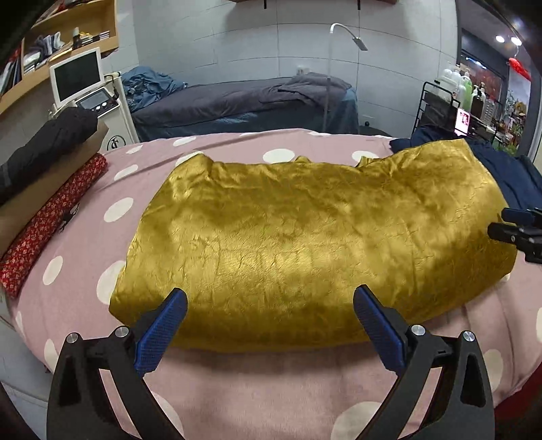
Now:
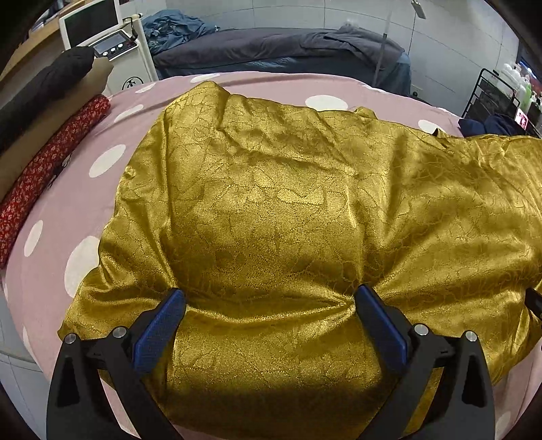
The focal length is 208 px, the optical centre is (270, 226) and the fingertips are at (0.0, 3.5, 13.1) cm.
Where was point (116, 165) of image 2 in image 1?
[128, 213]
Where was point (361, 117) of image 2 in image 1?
[299, 163]
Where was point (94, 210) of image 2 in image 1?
[116, 246]
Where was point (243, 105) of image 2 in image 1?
[222, 169]
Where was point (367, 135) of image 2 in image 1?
[302, 176]
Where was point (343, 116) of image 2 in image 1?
[285, 166]
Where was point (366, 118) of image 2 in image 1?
[302, 164]
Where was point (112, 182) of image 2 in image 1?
[129, 226]
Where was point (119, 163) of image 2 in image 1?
[131, 212]
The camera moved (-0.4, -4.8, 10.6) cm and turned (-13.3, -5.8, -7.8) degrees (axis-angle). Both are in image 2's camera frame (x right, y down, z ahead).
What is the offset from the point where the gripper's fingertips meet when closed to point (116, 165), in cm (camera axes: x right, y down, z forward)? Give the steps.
Match in image 1: (128, 213)
Lens distortion: too large to triangulate
Depth by eye ≈ 22.6 cm
Right of the camera ≈ -22.1 cm
Down from the camera ≈ -8.7 cm
Offset = (right, down, depth) - fingertips = (-22.1, -8.7, 22.6) - (0.0, 3.5, 13.1) = (-22.1, -12.2, 9.5) cm
Would the fingertips close on that exact spot? no
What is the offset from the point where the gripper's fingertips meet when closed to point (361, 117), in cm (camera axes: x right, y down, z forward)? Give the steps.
Match in image 1: (299, 163)
Lens distortion: too large to triangulate
Depth by eye ≈ 15.0 cm
Right of the camera ≈ 7.9 cm
Down from the camera ≈ -9.5 cm
Offset = (right, down, depth) - fingertips = (7.9, -9.5, 15.0) - (0.0, 3.5, 13.1) = (7.9, -13.0, 1.9) cm
Would the fingertips close on that exact spot? no
